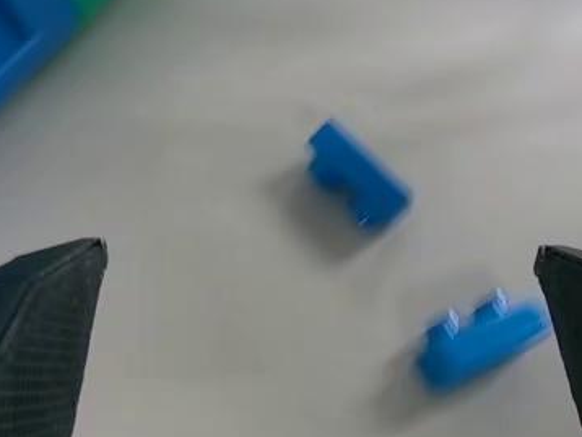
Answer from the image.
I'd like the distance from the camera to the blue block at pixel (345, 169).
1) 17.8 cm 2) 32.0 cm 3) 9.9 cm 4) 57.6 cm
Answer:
1
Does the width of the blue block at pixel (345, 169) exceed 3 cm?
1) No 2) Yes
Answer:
1
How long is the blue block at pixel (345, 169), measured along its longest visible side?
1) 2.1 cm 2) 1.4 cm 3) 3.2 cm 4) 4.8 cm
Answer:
3
